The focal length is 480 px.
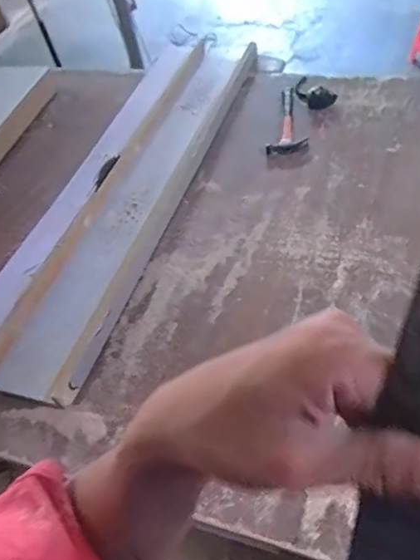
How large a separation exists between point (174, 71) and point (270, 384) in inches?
57.18

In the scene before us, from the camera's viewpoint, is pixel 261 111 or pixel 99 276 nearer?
pixel 99 276

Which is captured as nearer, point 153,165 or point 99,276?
point 99,276

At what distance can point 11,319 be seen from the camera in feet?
2.985

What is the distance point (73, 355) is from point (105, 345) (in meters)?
0.061

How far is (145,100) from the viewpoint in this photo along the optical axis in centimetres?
139.1

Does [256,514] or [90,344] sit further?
[90,344]

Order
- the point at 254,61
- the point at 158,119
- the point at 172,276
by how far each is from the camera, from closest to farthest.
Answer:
the point at 172,276 < the point at 158,119 < the point at 254,61

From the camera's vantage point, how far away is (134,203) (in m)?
1.109

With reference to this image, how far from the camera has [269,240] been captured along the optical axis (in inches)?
39.12

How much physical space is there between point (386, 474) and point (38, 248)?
40.01 inches

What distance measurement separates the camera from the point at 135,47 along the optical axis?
8.292 ft

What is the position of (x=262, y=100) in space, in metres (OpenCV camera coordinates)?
(0.140, -0.476, 1.290)

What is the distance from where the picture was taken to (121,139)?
52.04 inches

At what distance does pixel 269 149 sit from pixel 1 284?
2.184 ft

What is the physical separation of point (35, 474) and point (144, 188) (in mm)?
862

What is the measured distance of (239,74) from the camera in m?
1.368

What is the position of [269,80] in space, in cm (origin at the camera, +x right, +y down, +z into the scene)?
(16.3, -54.7, 133.7)

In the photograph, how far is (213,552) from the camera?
1.308 metres

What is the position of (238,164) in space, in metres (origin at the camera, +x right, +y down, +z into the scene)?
(0.070, -0.277, 1.172)

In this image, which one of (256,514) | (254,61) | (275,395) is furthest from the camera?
(254,61)

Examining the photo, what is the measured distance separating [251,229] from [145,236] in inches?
8.97

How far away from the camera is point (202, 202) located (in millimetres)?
1091
